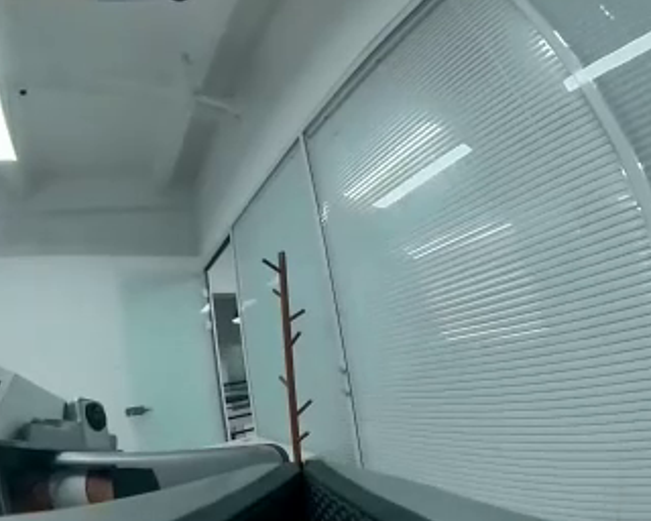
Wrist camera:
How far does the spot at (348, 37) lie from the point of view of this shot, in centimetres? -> The spot at (348, 37) sits about 136.8 centimetres away.
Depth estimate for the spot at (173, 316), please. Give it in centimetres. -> Maybe 285.3 centimetres.
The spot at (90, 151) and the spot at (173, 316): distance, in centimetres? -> The distance is about 184.4 centimetres.
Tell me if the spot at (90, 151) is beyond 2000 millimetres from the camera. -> yes
